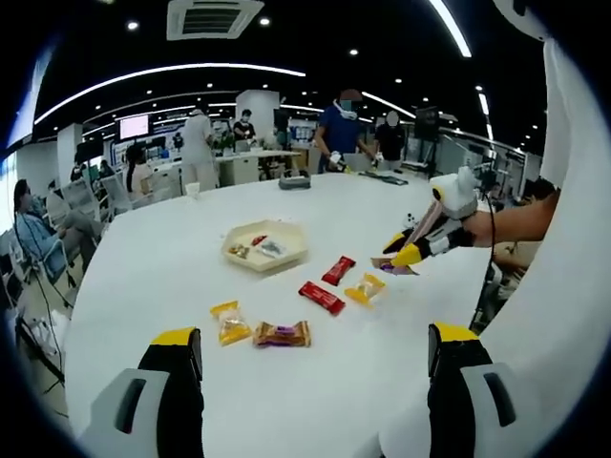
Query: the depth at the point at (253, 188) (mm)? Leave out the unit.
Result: 1015
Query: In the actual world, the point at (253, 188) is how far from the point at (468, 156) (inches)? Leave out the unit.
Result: 238.8
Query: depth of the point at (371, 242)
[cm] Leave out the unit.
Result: 54.9
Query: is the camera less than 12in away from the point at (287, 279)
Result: No.
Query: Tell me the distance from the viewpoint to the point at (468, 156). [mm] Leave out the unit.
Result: 4147
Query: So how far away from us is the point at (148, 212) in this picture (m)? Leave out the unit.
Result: 0.706
